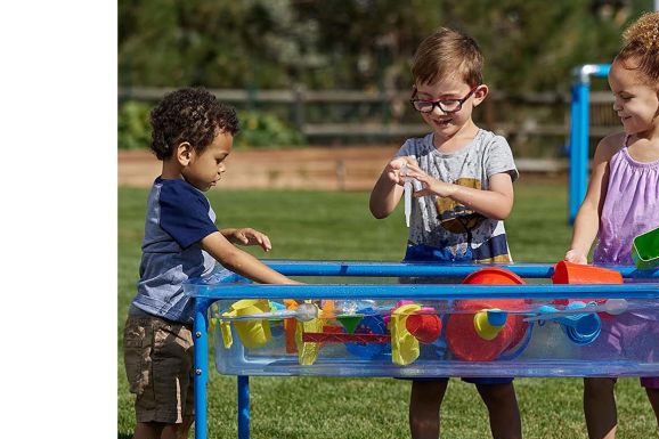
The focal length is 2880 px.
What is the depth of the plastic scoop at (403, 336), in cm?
783.6
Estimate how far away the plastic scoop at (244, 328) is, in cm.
798.8
